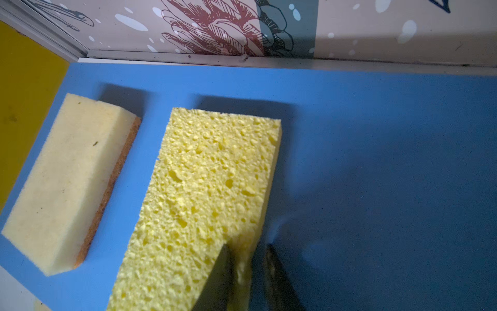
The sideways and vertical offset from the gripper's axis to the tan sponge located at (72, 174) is 13 cm to the left and 2 cm up.
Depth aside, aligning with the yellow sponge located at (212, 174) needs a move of 2 cm to the left and 3 cm up.
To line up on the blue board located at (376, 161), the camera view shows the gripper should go up.
